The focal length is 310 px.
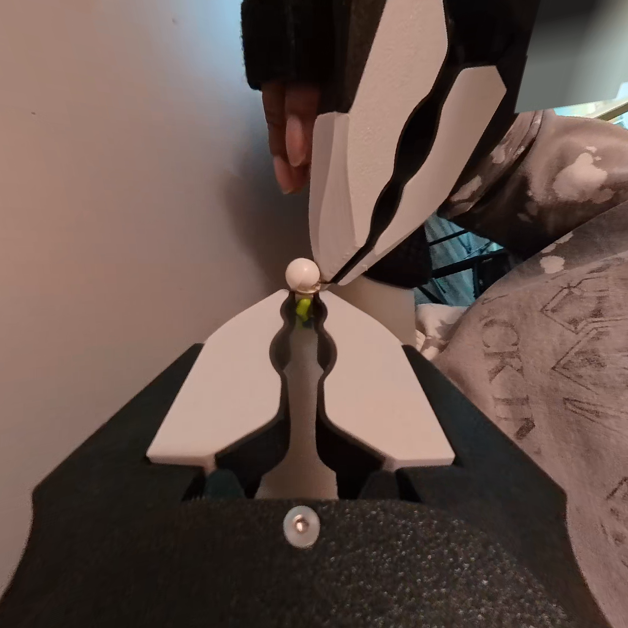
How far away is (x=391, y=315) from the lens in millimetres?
286

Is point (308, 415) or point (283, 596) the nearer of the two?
point (283, 596)

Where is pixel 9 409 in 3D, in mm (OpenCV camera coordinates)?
(-85, 27, 83)

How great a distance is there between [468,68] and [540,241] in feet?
0.95

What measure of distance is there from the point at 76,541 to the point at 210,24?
0.843ft

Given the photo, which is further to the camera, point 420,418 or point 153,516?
point 420,418

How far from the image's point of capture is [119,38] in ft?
0.45

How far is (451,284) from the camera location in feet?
9.56

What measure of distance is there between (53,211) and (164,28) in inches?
5.02

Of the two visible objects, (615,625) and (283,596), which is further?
(615,625)

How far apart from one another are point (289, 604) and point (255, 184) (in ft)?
0.62

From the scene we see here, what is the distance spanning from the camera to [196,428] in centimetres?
6.8

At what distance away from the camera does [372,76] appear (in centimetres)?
8.8

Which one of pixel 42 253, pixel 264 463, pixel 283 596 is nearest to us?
pixel 283 596

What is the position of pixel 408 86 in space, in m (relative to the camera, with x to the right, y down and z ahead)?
(0.029, -0.069, 0.094)

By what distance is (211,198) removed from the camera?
0.16 m

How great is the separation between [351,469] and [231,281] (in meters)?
0.11

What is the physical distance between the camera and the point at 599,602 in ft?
0.58

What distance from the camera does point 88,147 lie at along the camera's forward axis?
0.12 m

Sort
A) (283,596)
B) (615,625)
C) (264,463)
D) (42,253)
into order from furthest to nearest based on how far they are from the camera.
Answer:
(615,625) → (42,253) → (264,463) → (283,596)

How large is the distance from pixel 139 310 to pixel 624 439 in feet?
0.94

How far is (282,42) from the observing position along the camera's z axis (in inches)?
3.55

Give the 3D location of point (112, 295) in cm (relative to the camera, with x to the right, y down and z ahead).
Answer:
(-7.4, -0.7, 11.0)
